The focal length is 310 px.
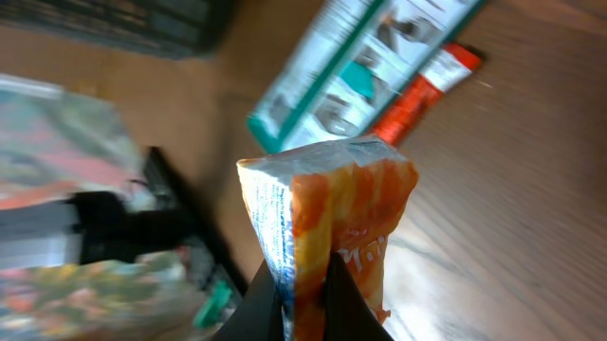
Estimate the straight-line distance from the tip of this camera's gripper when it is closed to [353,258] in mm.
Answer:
19

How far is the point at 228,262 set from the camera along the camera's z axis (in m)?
0.424

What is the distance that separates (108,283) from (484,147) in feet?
4.987

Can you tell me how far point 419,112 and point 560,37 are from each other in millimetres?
101

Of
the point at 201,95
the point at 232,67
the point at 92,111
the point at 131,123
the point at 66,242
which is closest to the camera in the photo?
the point at 66,242

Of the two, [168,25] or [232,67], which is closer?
[168,25]

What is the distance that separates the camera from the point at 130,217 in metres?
0.409

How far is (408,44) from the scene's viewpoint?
0.261 metres

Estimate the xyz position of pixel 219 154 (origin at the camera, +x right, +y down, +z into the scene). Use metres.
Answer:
(-0.122, -0.022, 0.464)

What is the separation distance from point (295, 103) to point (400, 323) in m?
0.240

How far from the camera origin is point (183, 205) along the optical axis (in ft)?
1.601

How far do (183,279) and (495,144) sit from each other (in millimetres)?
434

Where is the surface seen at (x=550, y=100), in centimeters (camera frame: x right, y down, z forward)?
(17.1, -4.7, 20.8)

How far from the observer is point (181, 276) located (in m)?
0.461

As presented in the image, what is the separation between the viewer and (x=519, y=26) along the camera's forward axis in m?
0.222

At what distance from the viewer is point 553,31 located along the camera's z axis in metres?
0.209

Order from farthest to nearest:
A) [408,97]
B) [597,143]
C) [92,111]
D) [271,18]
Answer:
[92,111] > [271,18] > [408,97] > [597,143]

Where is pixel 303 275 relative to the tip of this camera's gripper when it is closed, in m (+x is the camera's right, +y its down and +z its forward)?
(0.001, -0.008, -0.017)

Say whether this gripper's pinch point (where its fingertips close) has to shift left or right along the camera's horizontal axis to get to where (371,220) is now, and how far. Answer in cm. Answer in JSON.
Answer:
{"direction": "right", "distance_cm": 2.3}

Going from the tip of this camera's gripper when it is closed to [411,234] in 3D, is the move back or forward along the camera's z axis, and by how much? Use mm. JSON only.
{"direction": "forward", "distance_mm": 172}

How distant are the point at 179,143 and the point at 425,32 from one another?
43.8 cm

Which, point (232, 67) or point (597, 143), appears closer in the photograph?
point (597, 143)

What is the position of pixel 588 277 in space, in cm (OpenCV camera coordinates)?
(18.0, 6.8, 19.1)

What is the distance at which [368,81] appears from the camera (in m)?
0.282

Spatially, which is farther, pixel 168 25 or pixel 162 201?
pixel 162 201

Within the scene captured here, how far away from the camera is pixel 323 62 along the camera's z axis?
1.045 ft

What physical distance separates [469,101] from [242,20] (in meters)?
0.339
